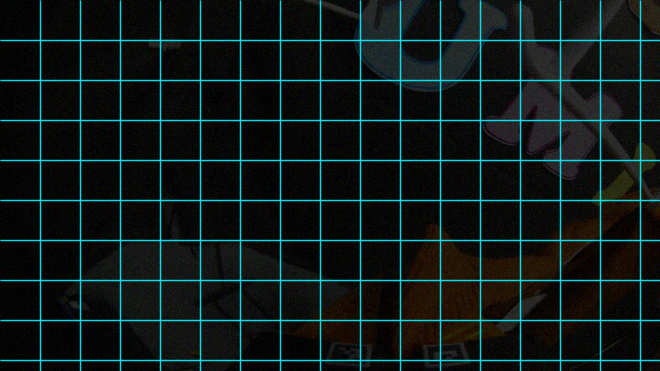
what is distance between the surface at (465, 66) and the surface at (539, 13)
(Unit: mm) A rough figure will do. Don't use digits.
two hundred fifty-three millimetres
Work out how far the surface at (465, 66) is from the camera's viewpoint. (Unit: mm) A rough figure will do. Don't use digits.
four hundred fifty-three millimetres
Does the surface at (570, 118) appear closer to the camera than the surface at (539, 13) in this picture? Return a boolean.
false
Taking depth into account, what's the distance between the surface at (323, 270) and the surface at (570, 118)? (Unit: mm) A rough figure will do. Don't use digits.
one thousand thirty-eight millimetres
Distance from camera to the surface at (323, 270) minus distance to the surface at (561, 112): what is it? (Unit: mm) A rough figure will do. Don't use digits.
six hundred twenty-nine millimetres
